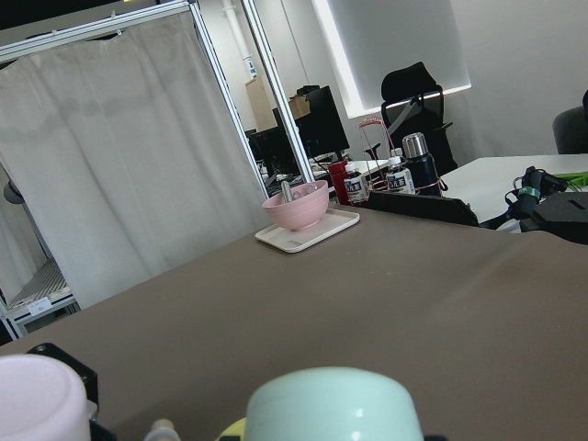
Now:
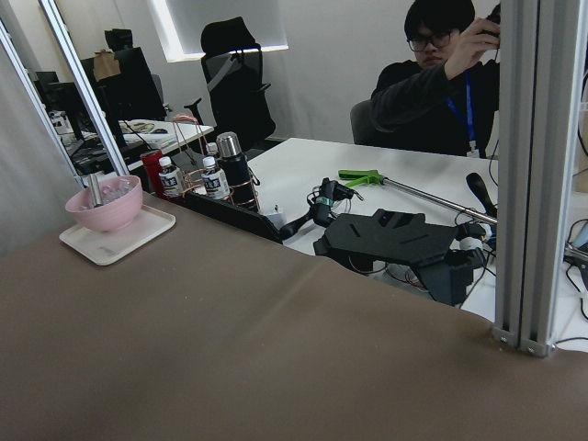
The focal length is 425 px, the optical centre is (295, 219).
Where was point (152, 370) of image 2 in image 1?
[339, 327]
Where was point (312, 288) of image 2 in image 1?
[523, 260]
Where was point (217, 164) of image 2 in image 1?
[402, 164]
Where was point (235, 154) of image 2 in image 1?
[421, 154]
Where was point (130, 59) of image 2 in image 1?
[319, 100]
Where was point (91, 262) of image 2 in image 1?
[282, 251]
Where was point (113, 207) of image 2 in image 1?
[303, 202]
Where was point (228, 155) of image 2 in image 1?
[414, 155]
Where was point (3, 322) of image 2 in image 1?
[207, 293]
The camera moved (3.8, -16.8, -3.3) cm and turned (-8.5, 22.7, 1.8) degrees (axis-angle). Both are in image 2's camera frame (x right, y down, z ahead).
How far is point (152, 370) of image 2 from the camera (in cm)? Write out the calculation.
Match in image 1: (339, 327)
Lens distortion: small
With the camera's turn undone = (339, 327) rotated by (8.5, -22.7, -1.8) degrees = (170, 265)
Parallax in y = 265 - 370 = -105 px
Pixels from centre = 265 - 219 = 46 px
Depth = (focal length × move down - pixels from centre × move ahead) / parallax = (425 × (-16.8) - 46 × (-3.3)) / (-105) = (-7140 - (-151.8)) / (-105) = -6988.2 / (-105) = 66.6 cm
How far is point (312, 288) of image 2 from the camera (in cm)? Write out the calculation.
Match in image 1: (523, 260)
Lens distortion: small
With the camera's turn undone = (523, 260) rotated by (8.5, -22.7, -1.8) degrees = (336, 191)
Parallax in y = 191 - 288 = -97 px
Pixels from centre = 191 - 219 = -28 px
Depth = (focal length × move down - pixels from centre × move ahead) / parallax = (425 × (-16.8) - (-28) × (-3.3)) / (-97) = (-7140 - 92.4) / (-97) = -7232.4 / (-97) = 74.6 cm
